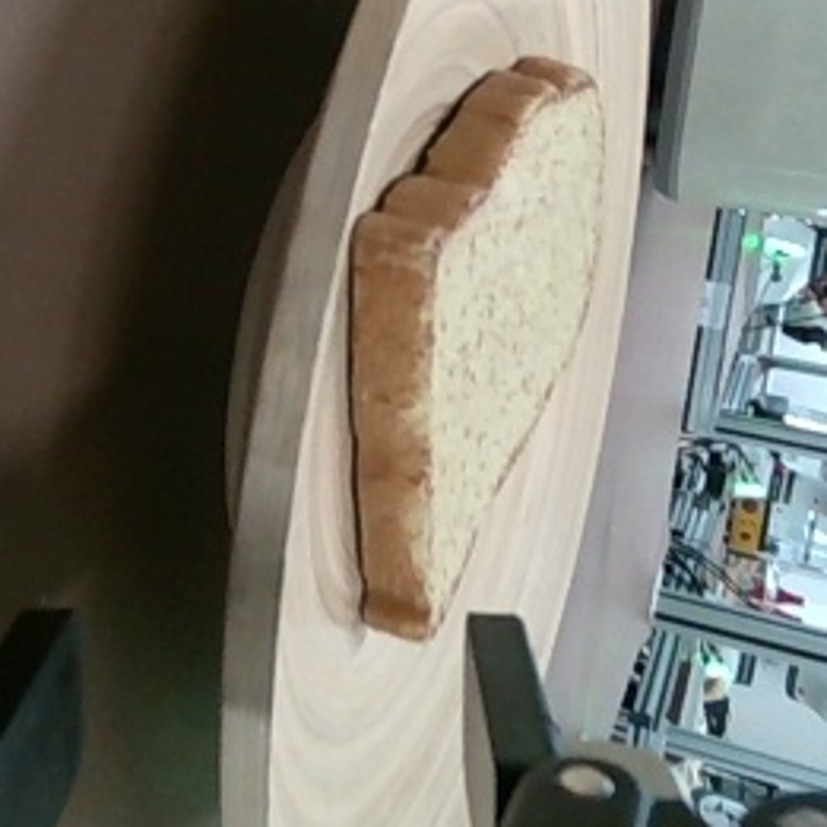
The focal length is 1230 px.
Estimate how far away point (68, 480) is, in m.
0.199
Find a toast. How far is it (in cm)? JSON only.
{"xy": [480, 334], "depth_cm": 29.9}
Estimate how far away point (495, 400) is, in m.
0.324
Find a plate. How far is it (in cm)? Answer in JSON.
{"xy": [369, 819], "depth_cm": 29.7}
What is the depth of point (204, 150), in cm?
22.4
